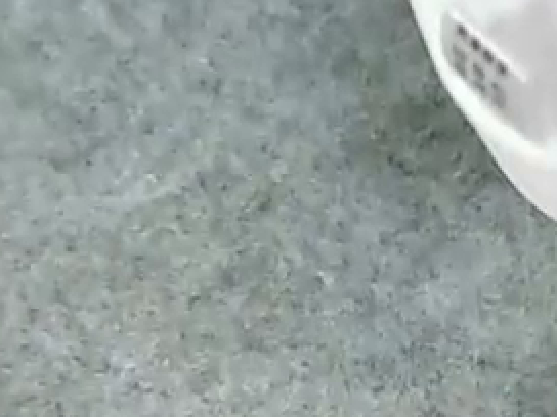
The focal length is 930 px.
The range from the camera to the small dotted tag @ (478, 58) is 0.142 m.
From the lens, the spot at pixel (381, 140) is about 0.154 m away.
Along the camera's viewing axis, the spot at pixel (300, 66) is 0.152 m out.
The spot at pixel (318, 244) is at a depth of 0.161 m.
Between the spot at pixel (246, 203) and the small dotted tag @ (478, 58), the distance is 0.046 m.
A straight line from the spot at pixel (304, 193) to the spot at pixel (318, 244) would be 0.009 m long.
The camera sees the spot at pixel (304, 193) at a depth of 0.158 m.
